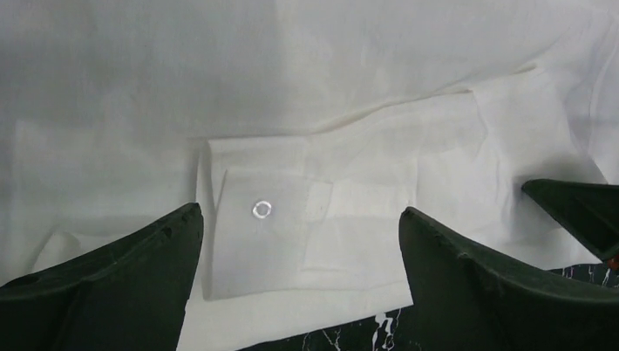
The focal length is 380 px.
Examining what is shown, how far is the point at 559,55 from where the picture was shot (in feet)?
1.125

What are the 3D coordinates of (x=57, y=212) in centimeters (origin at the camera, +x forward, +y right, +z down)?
(18.7, -12.7, 1.9)

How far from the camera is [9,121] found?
169mm

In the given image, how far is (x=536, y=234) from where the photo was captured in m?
0.391

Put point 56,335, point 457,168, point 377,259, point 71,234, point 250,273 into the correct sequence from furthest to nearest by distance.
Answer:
point 457,168
point 377,259
point 250,273
point 71,234
point 56,335

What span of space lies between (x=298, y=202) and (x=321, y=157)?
33mm

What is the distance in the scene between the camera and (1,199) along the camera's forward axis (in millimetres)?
175

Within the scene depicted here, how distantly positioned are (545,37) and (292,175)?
248mm

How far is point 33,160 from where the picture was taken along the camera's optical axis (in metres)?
0.177

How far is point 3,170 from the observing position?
0.172 metres

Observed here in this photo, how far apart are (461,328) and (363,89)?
0.176m

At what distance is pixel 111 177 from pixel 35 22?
0.259 ft

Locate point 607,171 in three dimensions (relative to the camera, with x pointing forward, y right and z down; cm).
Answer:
(44.0, 34.9, -0.5)

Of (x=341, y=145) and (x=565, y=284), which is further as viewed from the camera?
(x=341, y=145)

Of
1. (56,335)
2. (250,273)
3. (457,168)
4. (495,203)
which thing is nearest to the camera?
(56,335)

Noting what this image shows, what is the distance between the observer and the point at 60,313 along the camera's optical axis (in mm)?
64

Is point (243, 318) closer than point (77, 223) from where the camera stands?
No

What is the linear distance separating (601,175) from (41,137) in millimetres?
524

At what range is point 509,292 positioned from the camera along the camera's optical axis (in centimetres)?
7.2

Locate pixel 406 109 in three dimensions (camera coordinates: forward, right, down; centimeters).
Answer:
(27.2, 7.0, -4.8)

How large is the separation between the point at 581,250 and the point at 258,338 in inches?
16.34

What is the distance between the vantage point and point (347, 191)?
0.874 ft

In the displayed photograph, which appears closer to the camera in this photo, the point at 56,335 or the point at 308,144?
the point at 56,335
